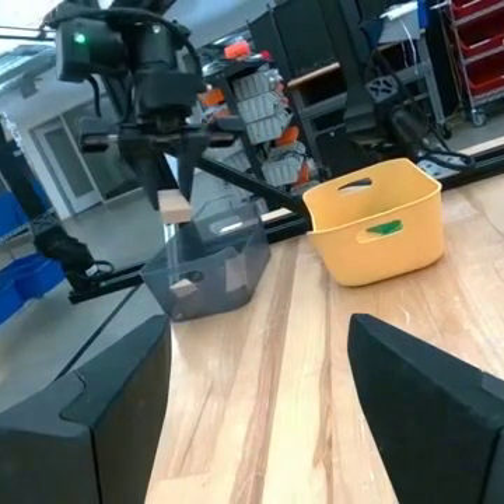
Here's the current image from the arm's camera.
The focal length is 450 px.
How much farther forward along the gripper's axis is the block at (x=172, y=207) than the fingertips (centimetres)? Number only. 37.5
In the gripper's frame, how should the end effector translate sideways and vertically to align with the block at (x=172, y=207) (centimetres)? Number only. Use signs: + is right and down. -5.4, 6.6
